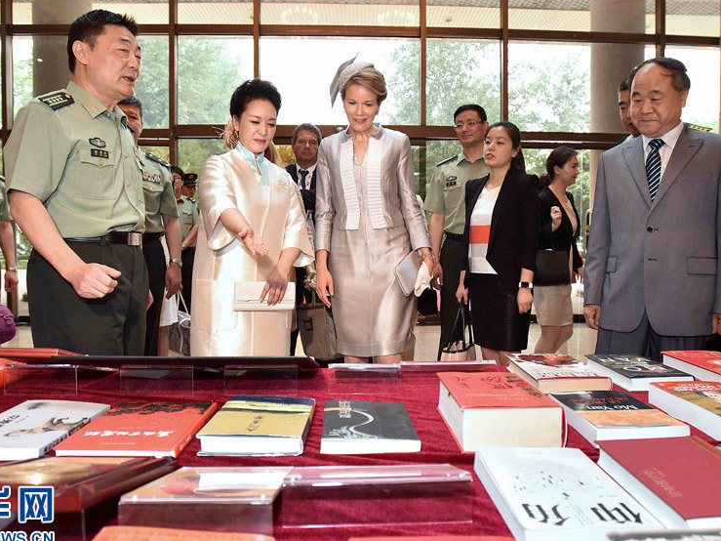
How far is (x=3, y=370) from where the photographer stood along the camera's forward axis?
1.23 metres

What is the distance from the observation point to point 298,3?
6.87 meters

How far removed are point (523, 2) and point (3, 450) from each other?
7863mm

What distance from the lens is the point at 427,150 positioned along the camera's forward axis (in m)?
6.97

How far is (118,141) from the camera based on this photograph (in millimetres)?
1978

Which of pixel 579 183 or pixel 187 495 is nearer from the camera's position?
pixel 187 495

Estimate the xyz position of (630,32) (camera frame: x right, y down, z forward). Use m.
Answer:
(3.56, -3.14, 7.23)

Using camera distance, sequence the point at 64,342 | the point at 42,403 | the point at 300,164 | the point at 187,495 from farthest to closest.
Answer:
the point at 300,164
the point at 64,342
the point at 42,403
the point at 187,495

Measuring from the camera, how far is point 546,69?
7174 mm

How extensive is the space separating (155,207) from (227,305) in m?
1.80

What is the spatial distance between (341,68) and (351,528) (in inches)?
89.6

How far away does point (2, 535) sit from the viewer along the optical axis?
1.95 ft

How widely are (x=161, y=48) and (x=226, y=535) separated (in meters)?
7.30

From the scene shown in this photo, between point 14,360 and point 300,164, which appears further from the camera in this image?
point 300,164

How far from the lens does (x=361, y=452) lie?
0.89 meters

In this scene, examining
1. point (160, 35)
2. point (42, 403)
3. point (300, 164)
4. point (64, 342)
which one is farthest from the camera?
point (160, 35)

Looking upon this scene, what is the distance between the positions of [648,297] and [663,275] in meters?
0.10

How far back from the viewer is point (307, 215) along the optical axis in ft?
10.6

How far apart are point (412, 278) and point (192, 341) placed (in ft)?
3.31

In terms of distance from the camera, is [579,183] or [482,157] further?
[579,183]

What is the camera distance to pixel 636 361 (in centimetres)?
140

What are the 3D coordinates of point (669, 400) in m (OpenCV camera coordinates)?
(0.61, 0.26, 1.10)

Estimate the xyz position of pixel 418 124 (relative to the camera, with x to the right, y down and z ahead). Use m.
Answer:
(0.73, -1.87, 6.94)
